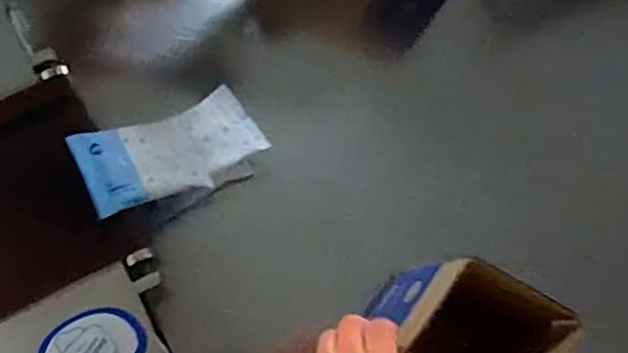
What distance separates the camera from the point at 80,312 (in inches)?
21.52

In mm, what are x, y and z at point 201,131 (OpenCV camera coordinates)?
(-120, -48, 653)

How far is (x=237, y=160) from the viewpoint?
649mm

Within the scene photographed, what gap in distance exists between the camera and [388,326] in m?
0.48

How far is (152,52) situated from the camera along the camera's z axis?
82.1cm

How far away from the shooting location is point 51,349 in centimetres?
53.3

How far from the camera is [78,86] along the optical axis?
80.3 centimetres

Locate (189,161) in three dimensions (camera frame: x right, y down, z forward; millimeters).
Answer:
(-128, -16, 626)

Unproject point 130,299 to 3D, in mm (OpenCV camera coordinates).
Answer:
(-167, 111, 556)

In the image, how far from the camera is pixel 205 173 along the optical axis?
2.071 feet

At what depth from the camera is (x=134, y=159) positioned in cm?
59.3

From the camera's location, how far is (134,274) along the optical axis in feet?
1.85
